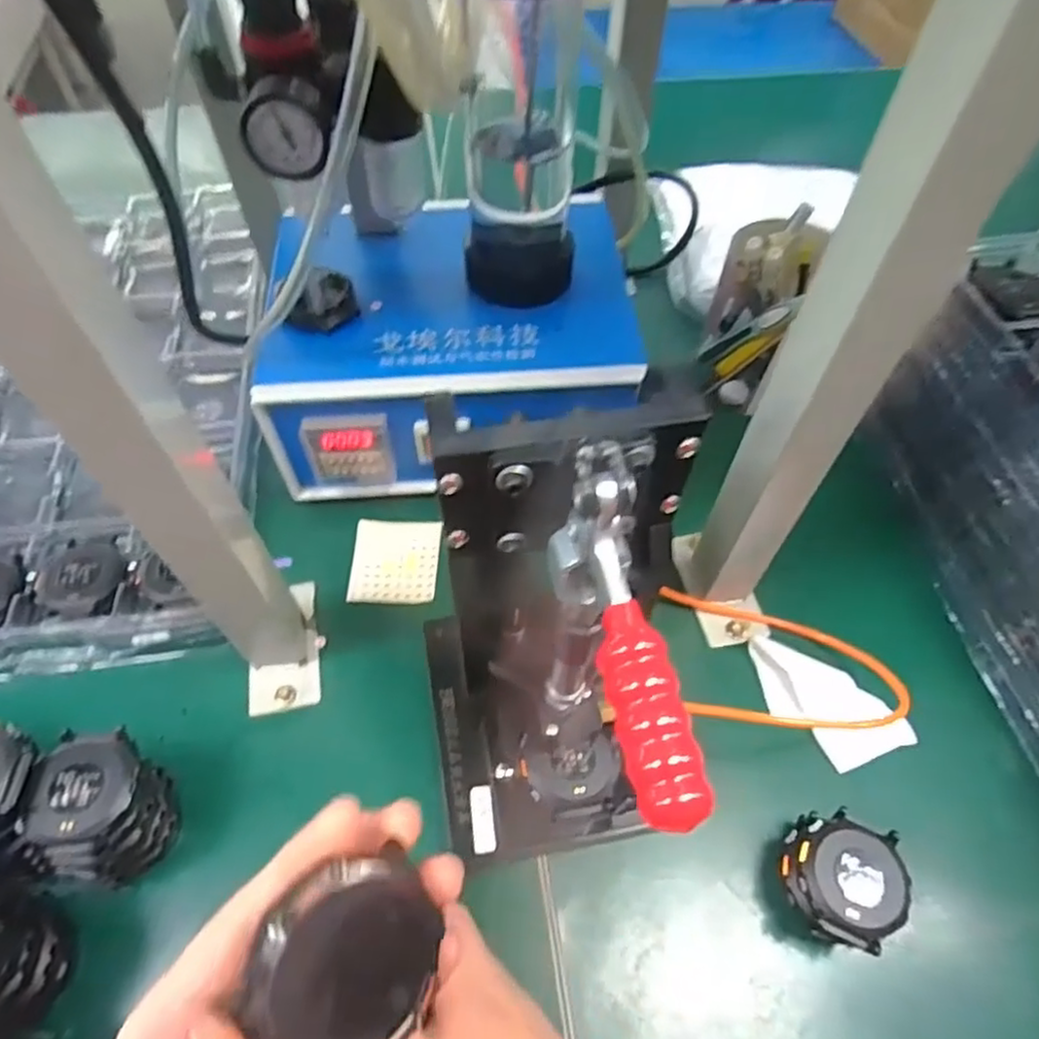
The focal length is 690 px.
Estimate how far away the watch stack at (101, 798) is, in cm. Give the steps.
Endpoints: (0, 808), (179, 808)
Real size ≈ 8.7 cm
Size in pixels = 179 − 0 = 179 px
Depth = focal length × real size / size in pixels = 690 × 8.7 / 179 = 33.5 cm
